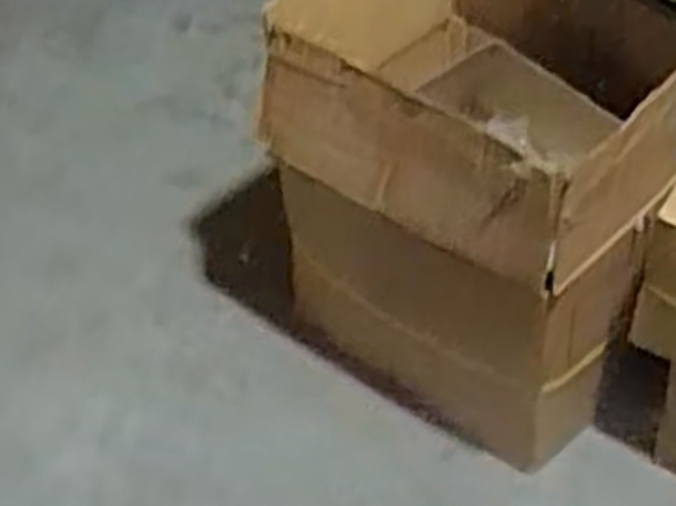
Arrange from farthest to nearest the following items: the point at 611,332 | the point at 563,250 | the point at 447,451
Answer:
the point at 447,451
the point at 611,332
the point at 563,250

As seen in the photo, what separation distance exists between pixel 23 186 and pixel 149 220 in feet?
0.85

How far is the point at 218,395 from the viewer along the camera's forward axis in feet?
4.88

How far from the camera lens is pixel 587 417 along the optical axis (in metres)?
1.44

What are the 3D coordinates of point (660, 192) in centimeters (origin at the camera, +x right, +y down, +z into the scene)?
(32.5, -6.0, 121.4)

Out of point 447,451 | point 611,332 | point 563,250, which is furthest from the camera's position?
point 447,451

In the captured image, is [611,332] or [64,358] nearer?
[611,332]

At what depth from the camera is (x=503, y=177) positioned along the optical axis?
1.14 m

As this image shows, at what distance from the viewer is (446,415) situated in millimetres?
1491

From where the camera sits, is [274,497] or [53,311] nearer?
[274,497]

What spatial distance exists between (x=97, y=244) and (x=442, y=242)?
1.689 feet

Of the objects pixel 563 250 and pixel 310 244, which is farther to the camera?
pixel 310 244

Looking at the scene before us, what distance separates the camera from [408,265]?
1.32m

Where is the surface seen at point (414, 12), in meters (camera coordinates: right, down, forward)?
(0.087, -0.275, 1.389)

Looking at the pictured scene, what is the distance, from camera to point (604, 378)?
4.470 feet

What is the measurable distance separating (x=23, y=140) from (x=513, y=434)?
0.72 m

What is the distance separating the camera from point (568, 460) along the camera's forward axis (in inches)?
57.52

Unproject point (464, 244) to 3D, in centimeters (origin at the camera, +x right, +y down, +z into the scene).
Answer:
(12.8, -0.8, 123.5)

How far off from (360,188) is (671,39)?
14.28 inches

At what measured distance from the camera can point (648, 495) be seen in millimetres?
1416

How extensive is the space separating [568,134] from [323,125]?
31.8cm

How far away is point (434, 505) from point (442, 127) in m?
0.46

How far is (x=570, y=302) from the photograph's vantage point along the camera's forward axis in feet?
4.16
